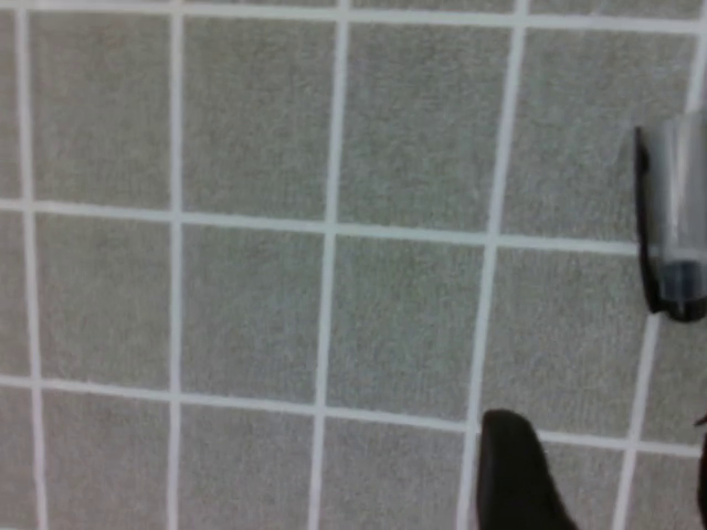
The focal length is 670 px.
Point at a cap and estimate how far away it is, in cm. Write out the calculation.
Position in the image: (673, 220)
Edges: (670, 117), (670, 317)
Span in pixels = 317 - 117 = 200 px
Real span ≈ 4.5 cm
Distance = focal length × real span / span in pixels = 670 × 4.5 / 200 = 15.1 cm
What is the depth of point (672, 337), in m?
0.16
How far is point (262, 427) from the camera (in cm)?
17.7
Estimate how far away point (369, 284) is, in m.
0.17
